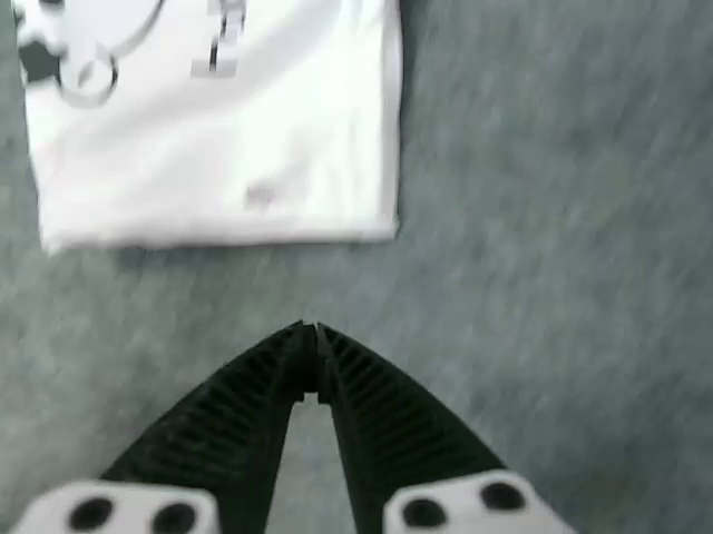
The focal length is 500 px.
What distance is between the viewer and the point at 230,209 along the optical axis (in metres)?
0.252

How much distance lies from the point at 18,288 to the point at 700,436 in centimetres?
37.4

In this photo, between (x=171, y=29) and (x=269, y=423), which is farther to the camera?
(x=171, y=29)

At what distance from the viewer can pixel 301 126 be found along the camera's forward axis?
24.5cm

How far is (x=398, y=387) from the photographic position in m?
0.107

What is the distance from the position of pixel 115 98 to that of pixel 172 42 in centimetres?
3.8

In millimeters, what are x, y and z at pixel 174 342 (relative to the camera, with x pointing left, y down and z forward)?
(96, 45, 278)

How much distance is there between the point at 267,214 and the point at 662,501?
26.1 cm

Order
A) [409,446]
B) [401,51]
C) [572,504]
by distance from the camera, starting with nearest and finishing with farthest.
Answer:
1. [409,446]
2. [401,51]
3. [572,504]

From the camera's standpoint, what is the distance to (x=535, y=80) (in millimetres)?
237

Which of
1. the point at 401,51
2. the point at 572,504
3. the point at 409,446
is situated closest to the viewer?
the point at 409,446

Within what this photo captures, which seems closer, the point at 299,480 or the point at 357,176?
the point at 357,176

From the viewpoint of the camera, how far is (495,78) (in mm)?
238

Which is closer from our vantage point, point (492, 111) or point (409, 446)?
point (409, 446)

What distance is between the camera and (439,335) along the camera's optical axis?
26.5 centimetres

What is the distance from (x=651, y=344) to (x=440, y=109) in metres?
0.159

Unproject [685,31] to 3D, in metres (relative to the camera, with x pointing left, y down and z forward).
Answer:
(-0.152, -0.104, 0.229)

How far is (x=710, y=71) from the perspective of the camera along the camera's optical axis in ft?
0.758

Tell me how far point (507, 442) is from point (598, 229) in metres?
0.122

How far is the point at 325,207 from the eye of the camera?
25.1 centimetres

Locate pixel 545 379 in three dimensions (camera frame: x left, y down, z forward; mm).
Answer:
(-102, 62, 265)

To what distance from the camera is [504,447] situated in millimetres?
275

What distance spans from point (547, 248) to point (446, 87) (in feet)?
0.305
